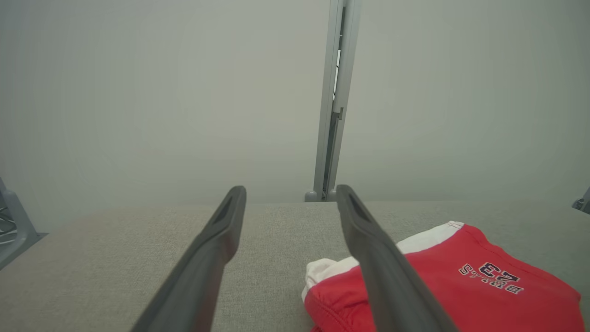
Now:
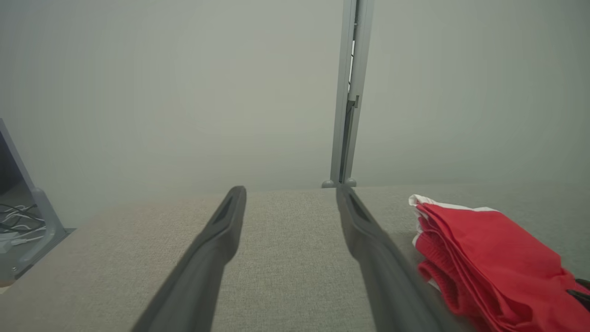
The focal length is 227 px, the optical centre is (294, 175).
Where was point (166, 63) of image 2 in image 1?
[145, 66]
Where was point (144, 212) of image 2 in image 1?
[109, 226]
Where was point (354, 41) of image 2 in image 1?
[339, 52]
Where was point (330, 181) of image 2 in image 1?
[313, 192]
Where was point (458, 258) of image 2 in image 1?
hidden
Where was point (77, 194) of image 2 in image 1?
[50, 198]
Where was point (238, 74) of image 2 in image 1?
[220, 80]
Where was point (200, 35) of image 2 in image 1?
[181, 40]
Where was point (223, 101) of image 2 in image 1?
[204, 107]
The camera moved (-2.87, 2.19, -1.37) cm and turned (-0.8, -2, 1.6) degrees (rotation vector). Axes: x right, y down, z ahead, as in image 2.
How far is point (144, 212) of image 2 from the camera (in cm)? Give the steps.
Same point in image 1: (109, 226)
Lens distortion: too large to triangulate
Depth ~ 37.8 cm
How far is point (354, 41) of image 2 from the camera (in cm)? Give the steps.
Same point in image 1: (339, 52)
Lens distortion: small
With the camera's turn undone = (339, 52) rotated by (0.8, 2, -1.6) degrees = (344, 46)
Parallax in x = 344 - 354 = -10 px
Pixels from centre = 344 - 294 = 50 px
Depth = (focal length * move right - pixels from centre * move ahead) / parallax = (227 * (-2.87) - 50 * (-1.37)) / (-10) = (-651.49 - (-68.5)) / (-10) = -582.99 / (-10) = 58.3 cm
